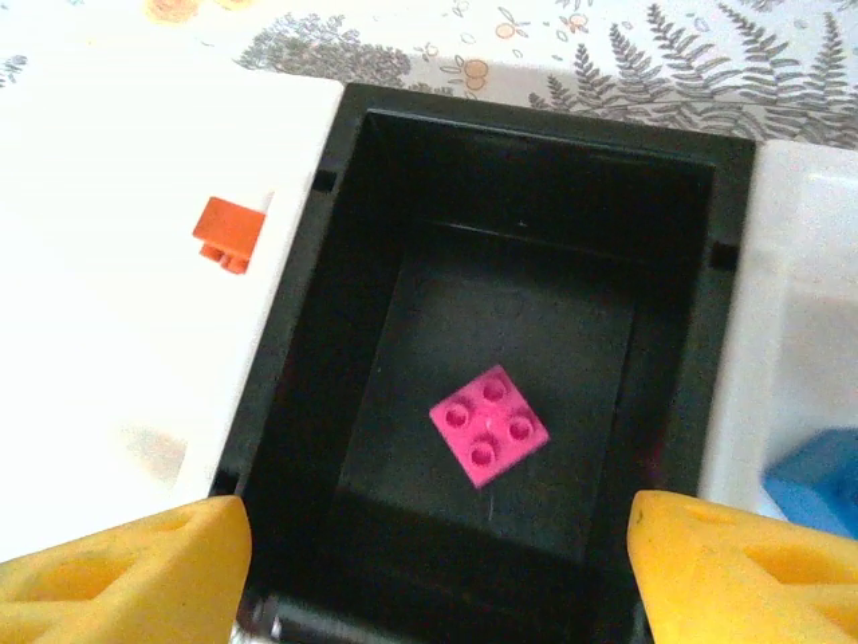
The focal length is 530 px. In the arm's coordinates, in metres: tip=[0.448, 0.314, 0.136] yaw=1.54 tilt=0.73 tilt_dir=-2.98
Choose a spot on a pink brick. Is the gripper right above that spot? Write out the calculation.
Pink brick: pixel (489, 423)
Going straight down, the gripper lands at: (486, 493)
Error right in the picture ~ 0.003 m
Error up in the picture ~ 0.025 m
Picture right, in the arm's axes = (cos(yaw), sin(yaw)) = (cos(1.54), sin(1.54)) = (0.031, 1.000)
Picture up, in the arm's axes = (-sin(yaw), cos(yaw)) = (-1.000, 0.031)
Move = error right * picture right + error up * picture up = 0.003 * (0.031, 1.000) + 0.025 * (-1.000, 0.031) = (-0.025, 0.004) m
Target = tip + move = (0.448, 0.314) + (-0.025, 0.004) = (0.423, 0.318) m
Distance to move = sqrt((-0.025)**2 + 0.004**2) = 0.025 m
Lined up (within 0.02 m)? 0.025 >= 0.02, so no
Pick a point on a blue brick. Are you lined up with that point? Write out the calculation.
Blue brick: pixel (818, 476)
Going straight down, the gripper lands at: (486, 493)
Error right in the picture ~ 0.104 m
Error up in the picture ~ 0.004 m
Picture right, in the arm's axes = (cos(yaw), sin(yaw)) = (cos(1.54), sin(1.54)) = (0.031, 1.000)
Picture up, in the arm's axes = (-sin(yaw), cos(yaw)) = (-1.000, 0.031)
Move = error right * picture right + error up * picture up = 0.104 * (0.031, 1.000) + 0.004 * (-1.000, 0.031) = (-0.001, 0.104) m
Target = tip + move = (0.448, 0.314) + (-0.001, 0.104) = (0.447, 0.418) m
Distance to move = sqrt((-0.001)**2 + 0.104**2) = 0.104 m
Lined up (within 0.02 m)? 0.104 >= 0.02, so no
